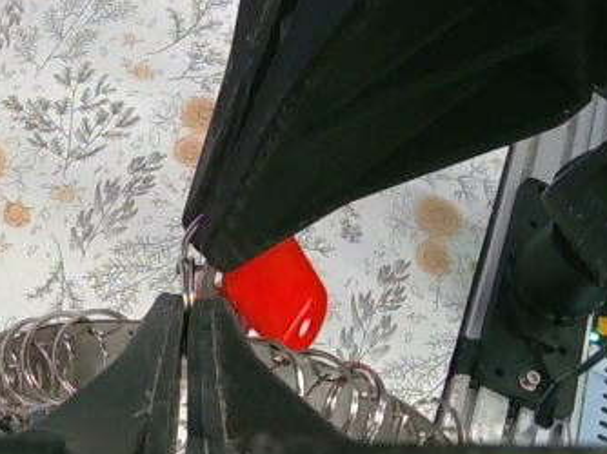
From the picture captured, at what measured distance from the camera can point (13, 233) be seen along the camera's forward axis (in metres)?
0.466

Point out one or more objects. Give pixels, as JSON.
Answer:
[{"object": "keyring", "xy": [42, 356]}]

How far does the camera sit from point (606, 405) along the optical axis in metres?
0.528

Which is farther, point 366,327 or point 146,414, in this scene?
point 366,327

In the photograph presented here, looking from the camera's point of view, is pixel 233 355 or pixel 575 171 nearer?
pixel 233 355

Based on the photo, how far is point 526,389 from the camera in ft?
1.664

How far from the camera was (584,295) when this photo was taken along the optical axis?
1.668 feet

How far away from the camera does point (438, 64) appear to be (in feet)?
0.415

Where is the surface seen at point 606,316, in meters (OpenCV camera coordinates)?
(0.224, 0.067, 0.564)

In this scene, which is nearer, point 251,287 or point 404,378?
point 251,287

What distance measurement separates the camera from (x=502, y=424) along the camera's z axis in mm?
499

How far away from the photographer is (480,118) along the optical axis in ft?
0.472

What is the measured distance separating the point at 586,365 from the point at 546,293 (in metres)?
0.060

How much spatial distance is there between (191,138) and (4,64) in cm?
16.4

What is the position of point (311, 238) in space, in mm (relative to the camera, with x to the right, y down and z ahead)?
(5, 9, 534)

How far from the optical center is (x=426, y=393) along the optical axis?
0.493m

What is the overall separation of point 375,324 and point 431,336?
0.042 m

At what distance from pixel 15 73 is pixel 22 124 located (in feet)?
0.175
